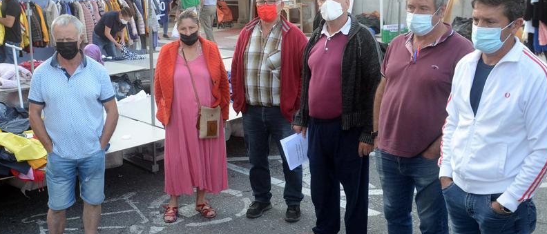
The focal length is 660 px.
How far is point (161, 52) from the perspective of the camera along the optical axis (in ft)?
16.7

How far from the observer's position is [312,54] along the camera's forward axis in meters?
4.30

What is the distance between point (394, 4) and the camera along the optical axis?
54.1ft

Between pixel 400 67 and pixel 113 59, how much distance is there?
8261 mm

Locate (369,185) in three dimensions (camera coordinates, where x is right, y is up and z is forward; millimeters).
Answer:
(876, -627, 6139)

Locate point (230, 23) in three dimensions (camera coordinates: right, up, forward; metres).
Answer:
(-1.33, 2.85, 20.21)

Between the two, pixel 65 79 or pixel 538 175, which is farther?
pixel 65 79

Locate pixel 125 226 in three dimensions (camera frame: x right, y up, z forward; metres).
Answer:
(-1.17, -0.86, 5.11)

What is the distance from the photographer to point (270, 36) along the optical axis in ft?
15.9

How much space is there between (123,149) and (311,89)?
2157mm

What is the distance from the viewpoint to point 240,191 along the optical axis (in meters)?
5.93

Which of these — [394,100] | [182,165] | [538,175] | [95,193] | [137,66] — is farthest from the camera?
[137,66]

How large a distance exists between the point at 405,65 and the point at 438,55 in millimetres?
169

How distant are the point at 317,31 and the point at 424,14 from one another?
1.03 meters

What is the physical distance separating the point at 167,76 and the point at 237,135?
7.72ft

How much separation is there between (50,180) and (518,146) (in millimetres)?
2855

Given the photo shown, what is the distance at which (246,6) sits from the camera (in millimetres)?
20186

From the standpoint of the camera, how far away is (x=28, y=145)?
495cm

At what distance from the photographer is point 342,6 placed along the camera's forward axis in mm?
4128

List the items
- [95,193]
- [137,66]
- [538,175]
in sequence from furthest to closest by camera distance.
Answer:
[137,66] → [95,193] → [538,175]

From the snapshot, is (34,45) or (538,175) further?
(34,45)

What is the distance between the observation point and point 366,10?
17.5 m

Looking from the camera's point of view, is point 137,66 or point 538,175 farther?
point 137,66
